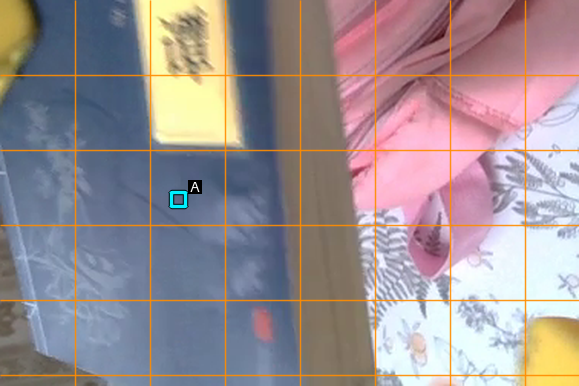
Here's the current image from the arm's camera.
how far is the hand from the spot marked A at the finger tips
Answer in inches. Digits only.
2.4
